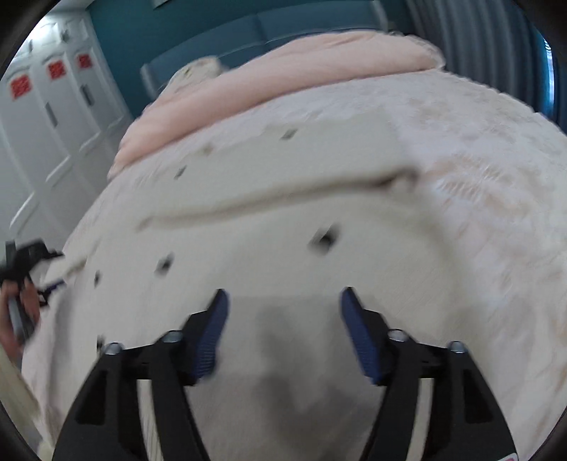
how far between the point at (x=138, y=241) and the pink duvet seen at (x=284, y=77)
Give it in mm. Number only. 745
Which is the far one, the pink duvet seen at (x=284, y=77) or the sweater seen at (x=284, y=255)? pink duvet
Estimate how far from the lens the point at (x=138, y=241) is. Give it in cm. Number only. 26.3
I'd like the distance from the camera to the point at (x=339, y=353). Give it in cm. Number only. 10.9
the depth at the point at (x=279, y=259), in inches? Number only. 6.6
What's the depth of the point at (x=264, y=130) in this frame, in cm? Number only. 42.8
